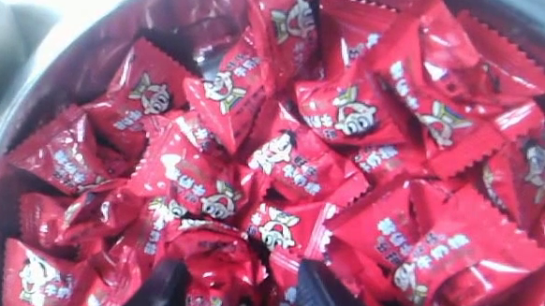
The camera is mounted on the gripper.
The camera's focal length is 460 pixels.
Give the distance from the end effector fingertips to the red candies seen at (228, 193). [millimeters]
About 36mm.
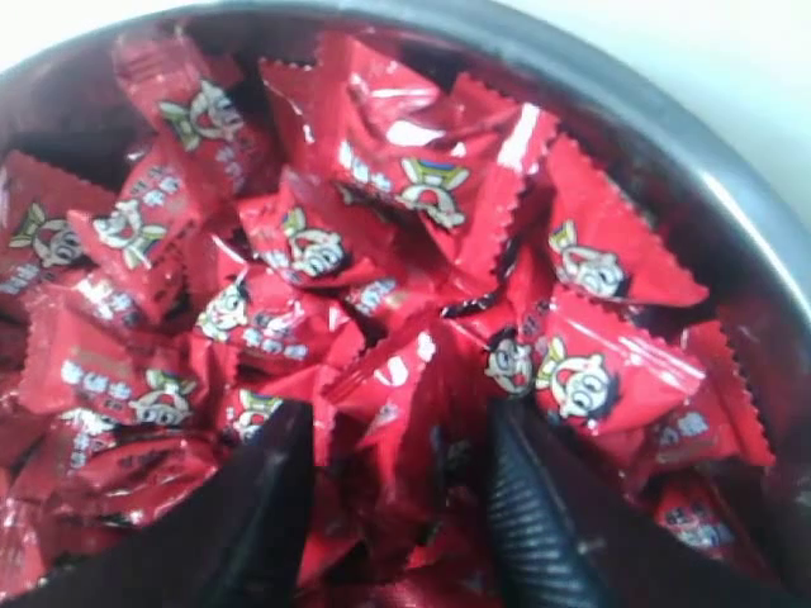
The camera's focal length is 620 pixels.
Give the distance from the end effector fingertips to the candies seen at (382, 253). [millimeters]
About 37mm.
